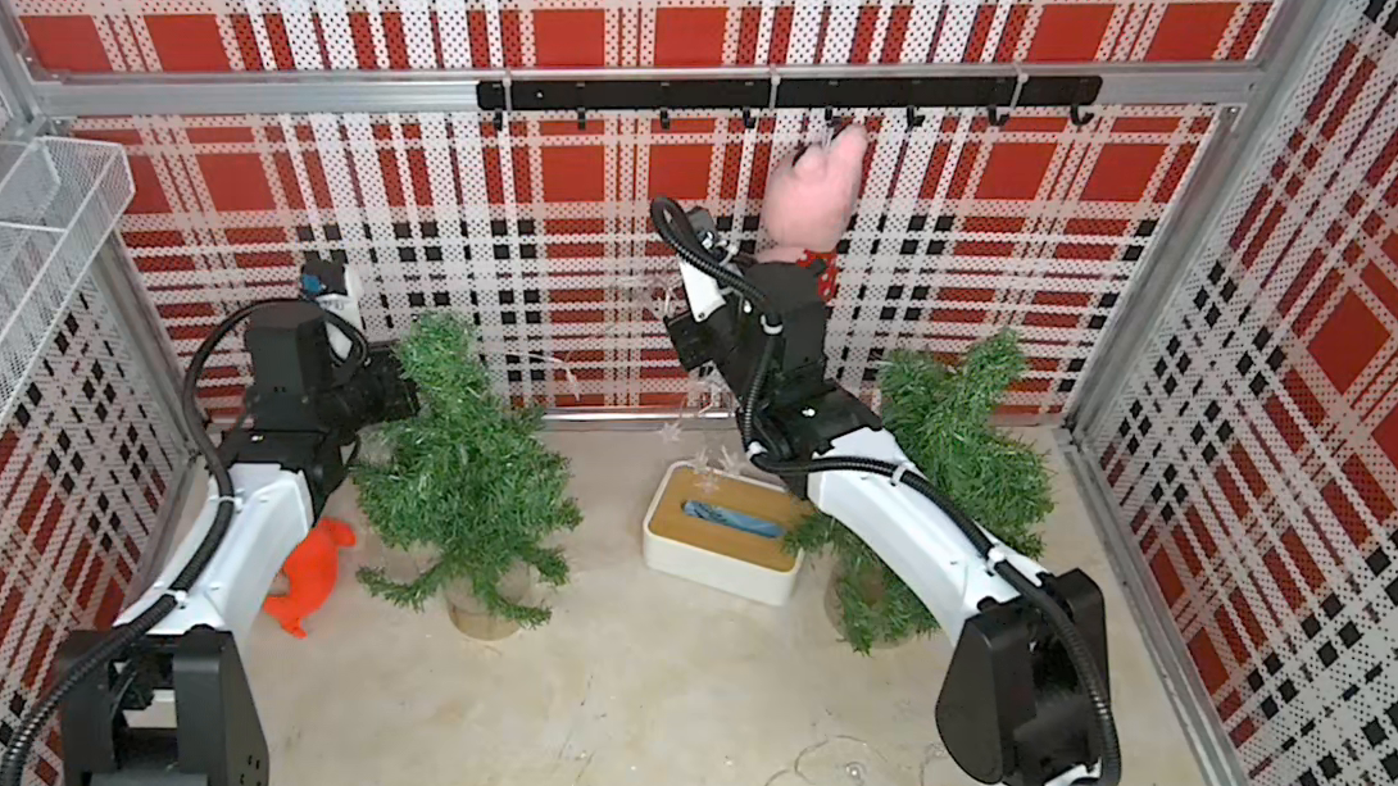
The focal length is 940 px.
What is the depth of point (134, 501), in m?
1.151
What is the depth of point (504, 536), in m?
0.869
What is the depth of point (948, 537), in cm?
62.0
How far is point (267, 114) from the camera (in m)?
0.953
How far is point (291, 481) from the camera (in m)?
0.656
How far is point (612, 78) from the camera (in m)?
0.932
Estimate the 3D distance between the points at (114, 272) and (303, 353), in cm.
48.8
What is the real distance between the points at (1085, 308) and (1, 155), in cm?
118.9
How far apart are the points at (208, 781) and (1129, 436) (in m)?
1.135
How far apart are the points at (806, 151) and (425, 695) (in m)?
0.667
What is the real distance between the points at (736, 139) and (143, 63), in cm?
59.2
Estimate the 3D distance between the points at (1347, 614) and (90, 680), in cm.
100.2
